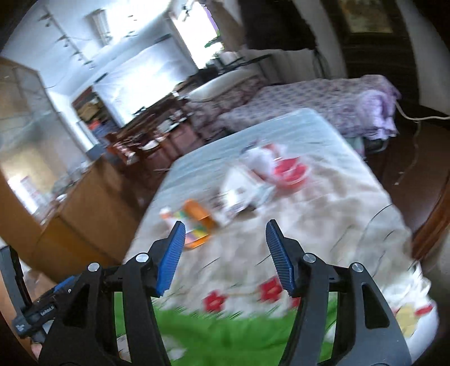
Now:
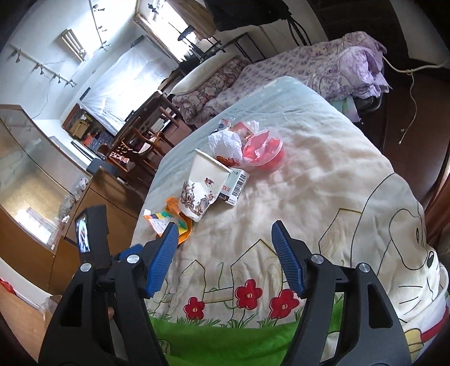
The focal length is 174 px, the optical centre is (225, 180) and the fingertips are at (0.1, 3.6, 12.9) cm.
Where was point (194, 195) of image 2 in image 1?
[227, 201]
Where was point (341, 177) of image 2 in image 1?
[351, 203]
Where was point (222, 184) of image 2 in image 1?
[252, 195]
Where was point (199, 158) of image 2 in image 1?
[233, 169]
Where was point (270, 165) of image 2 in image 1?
[296, 185]
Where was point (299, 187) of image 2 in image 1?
[318, 206]
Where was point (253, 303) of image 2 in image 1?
[276, 297]
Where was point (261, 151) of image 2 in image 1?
[290, 172]
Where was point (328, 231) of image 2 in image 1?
[339, 242]
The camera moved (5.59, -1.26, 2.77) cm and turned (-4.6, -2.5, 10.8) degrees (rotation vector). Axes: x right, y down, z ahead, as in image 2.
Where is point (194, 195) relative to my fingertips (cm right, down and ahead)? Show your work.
Match in image 1: (227, 201)
Lens distortion: small
Corrected for the turn = (227, 201) rotated by (4.6, 2.5, -10.8) degrees = (237, 186)
Disparity in x = 237 − 194 = 43 px
Pixels from centre = 237 − 225 = 12 px
Depth = (focal length × move right − pixels from centre × move ahead) / disparity = (174 × 5.59 − 12 × 2.77) / 43 = (972.66 − 33.24) / 43 = 939.42 / 43 = 21.8 cm
Right of the camera = (x − centre x) × depth / focal length = (194 − 225) × 21.8 / 174 = -3.9 cm
Down from the camera = (y − centre y) × depth / focal length = (195 − 180) × 21.8 / 174 = 1.9 cm
Offset = (right, down, depth) − fingertips = (-3.9, 1.9, 21.8) − (0.1, 3.6, 12.9) = (-4.0, -1.7, 8.9) cm
Would the fingertips close on that exact spot? no
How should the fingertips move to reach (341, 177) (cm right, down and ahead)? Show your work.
Match in image 1: (351, 203)
Lens distortion: too large to triangulate
Estimated depth ≈ 14.1 cm
Right of the camera ≈ 11.1 cm
Down from the camera ≈ -0.3 cm
Offset = (right, down, depth) − fingertips = (11.1, -0.3, 14.1) − (0.1, 3.6, 12.9) = (11.0, -3.9, 1.2) cm
Would the fingertips close on that exact spot? no
